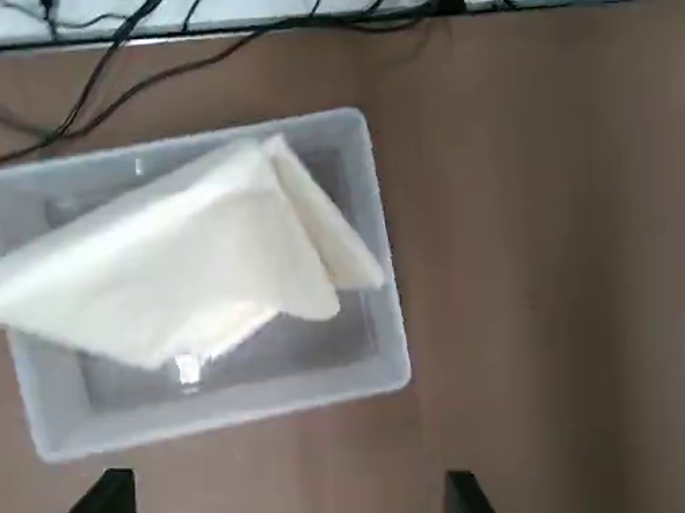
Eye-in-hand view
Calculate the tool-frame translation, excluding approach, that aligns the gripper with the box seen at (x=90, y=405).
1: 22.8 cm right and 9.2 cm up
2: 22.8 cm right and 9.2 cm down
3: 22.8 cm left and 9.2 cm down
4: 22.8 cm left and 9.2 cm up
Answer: 3
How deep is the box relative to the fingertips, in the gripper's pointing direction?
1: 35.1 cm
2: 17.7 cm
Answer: 1
